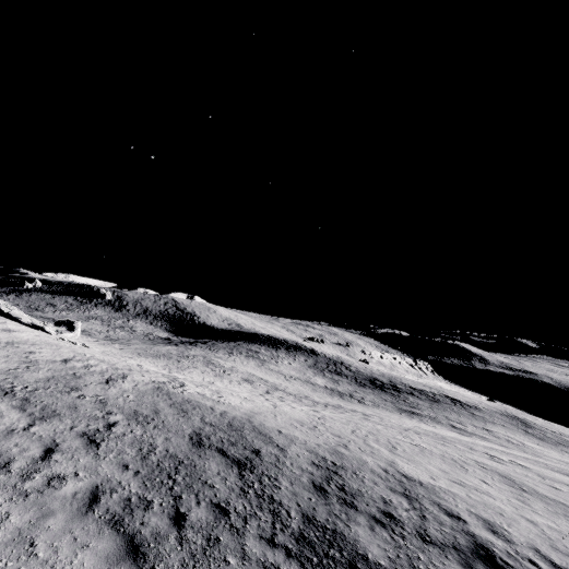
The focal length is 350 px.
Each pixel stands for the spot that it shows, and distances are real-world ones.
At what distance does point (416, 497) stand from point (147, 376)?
1353 centimetres

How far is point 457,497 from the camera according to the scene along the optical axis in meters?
10.9

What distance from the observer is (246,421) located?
44.7ft

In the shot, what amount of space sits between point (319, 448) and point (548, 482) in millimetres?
11308

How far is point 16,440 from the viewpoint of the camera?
8.52 m

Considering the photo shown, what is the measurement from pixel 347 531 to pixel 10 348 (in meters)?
15.5

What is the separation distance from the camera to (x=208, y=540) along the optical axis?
6.85m

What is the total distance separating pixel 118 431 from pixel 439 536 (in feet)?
30.3

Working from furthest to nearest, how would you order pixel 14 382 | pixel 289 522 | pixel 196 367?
pixel 196 367, pixel 14 382, pixel 289 522

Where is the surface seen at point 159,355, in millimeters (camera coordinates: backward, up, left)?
(-43232, -9320, 15827)

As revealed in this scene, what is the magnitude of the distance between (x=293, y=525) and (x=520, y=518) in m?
7.48

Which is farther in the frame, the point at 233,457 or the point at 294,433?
the point at 294,433

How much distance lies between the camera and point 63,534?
6121 millimetres

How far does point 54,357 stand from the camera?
15.7 metres

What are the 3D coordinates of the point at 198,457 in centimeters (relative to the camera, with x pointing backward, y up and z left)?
(-990, -511, 254)

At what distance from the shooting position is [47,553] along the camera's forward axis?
5.66 m

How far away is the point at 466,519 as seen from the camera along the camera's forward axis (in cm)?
972

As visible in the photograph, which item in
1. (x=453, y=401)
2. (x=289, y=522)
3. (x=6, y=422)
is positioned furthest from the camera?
(x=453, y=401)

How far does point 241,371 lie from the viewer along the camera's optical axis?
45610mm

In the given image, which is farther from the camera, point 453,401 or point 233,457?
point 453,401

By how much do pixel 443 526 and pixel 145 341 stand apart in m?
67.4

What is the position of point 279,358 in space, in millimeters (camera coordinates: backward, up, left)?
(-70170, -15615, 1277)

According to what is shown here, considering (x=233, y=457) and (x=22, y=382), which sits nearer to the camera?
(x=233, y=457)
